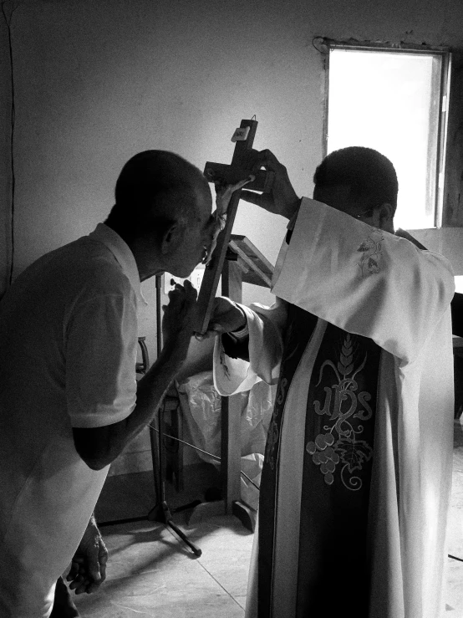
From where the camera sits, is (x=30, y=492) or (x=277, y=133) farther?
(x=277, y=133)

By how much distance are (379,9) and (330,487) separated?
4.05 meters

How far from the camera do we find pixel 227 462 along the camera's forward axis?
3.99 m

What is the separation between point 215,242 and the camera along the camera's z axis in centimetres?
178

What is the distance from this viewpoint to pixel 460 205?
5480 millimetres

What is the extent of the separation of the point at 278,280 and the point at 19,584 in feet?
3.04

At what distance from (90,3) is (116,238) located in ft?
10.2

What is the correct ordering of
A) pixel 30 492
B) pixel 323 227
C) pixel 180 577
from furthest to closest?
pixel 180 577 > pixel 323 227 > pixel 30 492

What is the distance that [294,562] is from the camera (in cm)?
214

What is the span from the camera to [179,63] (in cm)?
442

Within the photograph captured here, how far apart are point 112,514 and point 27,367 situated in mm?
2808

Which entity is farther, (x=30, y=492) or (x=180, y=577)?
(x=180, y=577)

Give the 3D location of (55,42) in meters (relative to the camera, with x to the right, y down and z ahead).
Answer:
(-1.00, -1.52, 4.11)

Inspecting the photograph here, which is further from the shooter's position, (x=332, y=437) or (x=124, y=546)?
(x=124, y=546)

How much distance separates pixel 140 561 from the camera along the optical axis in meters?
3.46

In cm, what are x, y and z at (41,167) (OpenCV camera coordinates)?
(-111, -82, 419)

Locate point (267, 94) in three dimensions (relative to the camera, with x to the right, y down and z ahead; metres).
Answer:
(0.24, -1.40, 4.70)

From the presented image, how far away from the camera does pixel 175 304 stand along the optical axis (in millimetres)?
1720

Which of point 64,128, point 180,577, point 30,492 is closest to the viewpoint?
point 30,492

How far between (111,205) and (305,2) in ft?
6.25

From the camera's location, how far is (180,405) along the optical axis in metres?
4.44

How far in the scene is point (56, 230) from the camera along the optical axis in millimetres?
4262

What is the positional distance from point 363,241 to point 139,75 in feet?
9.50
